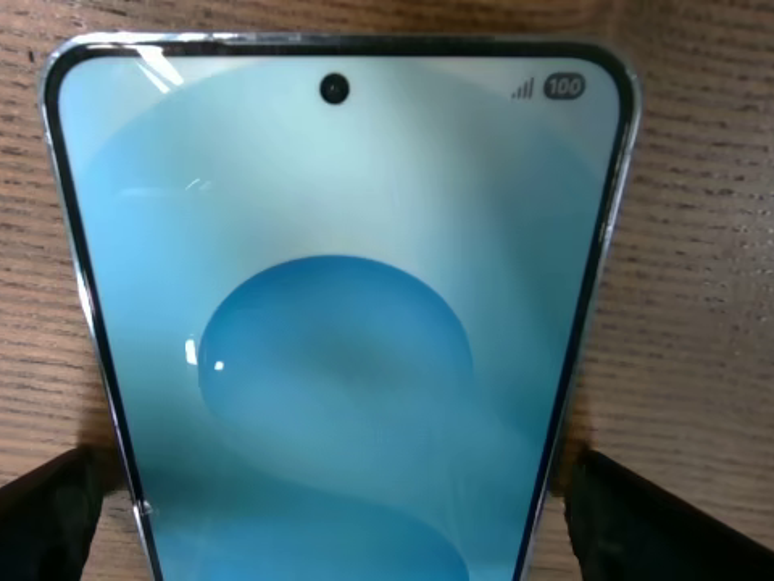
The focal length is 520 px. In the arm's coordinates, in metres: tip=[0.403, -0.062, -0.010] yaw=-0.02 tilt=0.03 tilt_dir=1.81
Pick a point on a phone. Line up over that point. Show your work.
Phone: pixel (342, 192)
Spot straight below the gripper: (336, 477)
Error right in the image ≈ 0.001 m
Error up in the image ≈ 0.052 m
Image right, in the arm's axes = (cos(yaw), sin(yaw)) = (cos(-0.02), sin(-0.02)) = (1.000, -0.020)
Image up, in the arm's axes = (-sin(yaw), cos(yaw)) = (0.020, 1.000)
Move = error right × image right + error up × image up = 0.001 × (1.000, -0.020) + 0.052 × (0.020, 1.000) = (0.002, 0.052) m
New position = tip + move = (0.403, -0.062) + (0.002, 0.052) = (0.405, -0.010) m
Length of the move = √(0.002² + 0.052²) = 0.052 m
Lined up before moving (within 0.02 m)? 0.052 ≥ 0.02, so no
